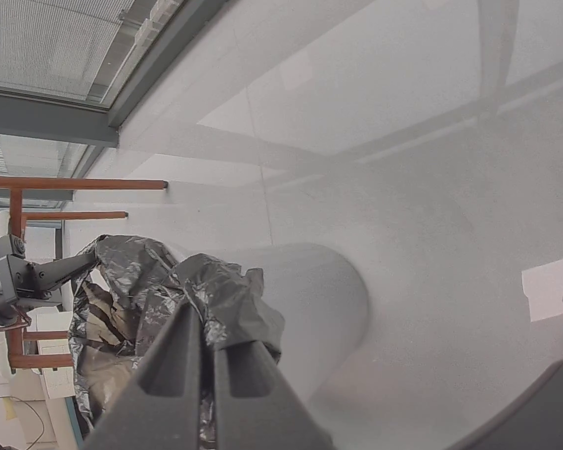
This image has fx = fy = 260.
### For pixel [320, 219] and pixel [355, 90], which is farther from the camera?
pixel [320, 219]

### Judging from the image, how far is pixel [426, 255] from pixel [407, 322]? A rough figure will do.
3 in

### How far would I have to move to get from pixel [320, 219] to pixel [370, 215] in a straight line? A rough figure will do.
3 in

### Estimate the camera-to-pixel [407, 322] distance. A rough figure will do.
12 in

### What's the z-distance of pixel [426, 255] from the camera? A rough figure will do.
12 in

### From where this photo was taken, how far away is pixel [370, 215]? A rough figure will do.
13 in

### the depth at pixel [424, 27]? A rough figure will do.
9 in

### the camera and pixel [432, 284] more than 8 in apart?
yes

